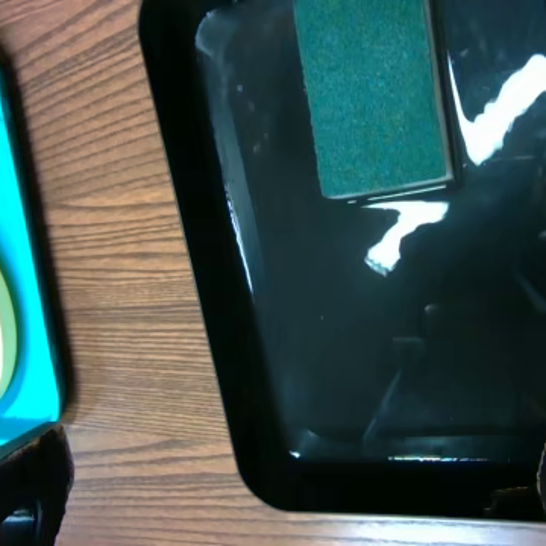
How far is the green sponge at (363,37) displaced sideways from the gripper fingers? I need it in centimeters. Digits only. Use signs: + is right.
2.4
What is the projected distance from the fingertips to the green sponge at (363,37) along the approach direction? I need it in centimeters. Digits only.
15.6
The green sponge at (363,37): how far above or below the gripper axis, as the wrist camera sees it? I need it in centimeters. Digits only. Count up as positive.
7.5
